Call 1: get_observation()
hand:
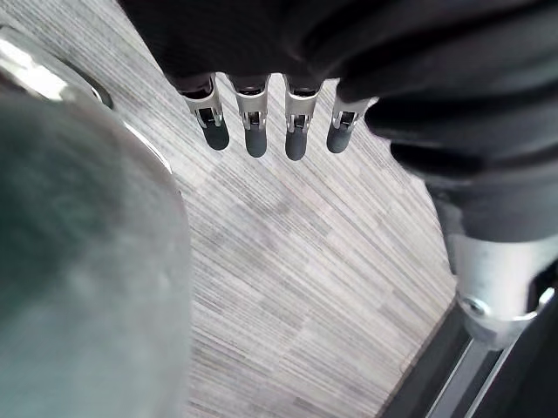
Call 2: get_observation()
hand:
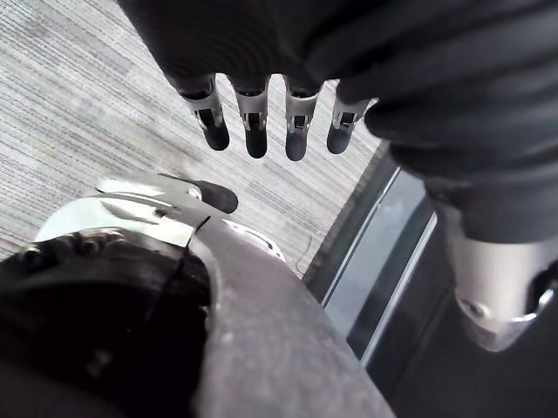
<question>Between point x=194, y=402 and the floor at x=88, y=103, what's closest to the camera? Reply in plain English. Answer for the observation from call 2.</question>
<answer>Between point x=194, y=402 and the floor at x=88, y=103, the lens is nearest to point x=194, y=402.</answer>
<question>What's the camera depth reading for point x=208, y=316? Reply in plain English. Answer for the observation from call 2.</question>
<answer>Along the camera's viewing axis, point x=208, y=316 is 0.103 metres out.</answer>
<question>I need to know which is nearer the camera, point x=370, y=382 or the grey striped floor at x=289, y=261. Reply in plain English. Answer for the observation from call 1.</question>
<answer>Out of point x=370, y=382 and the grey striped floor at x=289, y=261, closest to the camera is the grey striped floor at x=289, y=261.</answer>
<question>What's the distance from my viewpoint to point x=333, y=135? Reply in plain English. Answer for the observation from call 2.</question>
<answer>From the lens, point x=333, y=135 is about 0.159 metres away.</answer>
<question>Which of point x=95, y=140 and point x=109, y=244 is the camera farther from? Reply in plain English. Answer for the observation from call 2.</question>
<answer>For point x=95, y=140 versus point x=109, y=244, the deeper object is point x=95, y=140.</answer>
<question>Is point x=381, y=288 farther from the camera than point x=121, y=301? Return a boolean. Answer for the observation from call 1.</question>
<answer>true</answer>
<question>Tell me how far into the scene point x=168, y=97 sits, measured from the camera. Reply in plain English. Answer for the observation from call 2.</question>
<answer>The range from the camera to point x=168, y=97 is 0.525 metres.</answer>
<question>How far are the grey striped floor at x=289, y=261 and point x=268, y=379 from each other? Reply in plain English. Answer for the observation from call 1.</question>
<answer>The distance from the grey striped floor at x=289, y=261 to point x=268, y=379 is 0.333 metres.</answer>
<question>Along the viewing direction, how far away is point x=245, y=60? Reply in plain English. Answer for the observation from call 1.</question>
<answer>The distance between the camera and point x=245, y=60 comes out to 0.078 metres.</answer>
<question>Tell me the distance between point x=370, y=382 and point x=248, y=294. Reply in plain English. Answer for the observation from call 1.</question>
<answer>The distance separating point x=370, y=382 and point x=248, y=294 is roughly 0.536 metres.</answer>
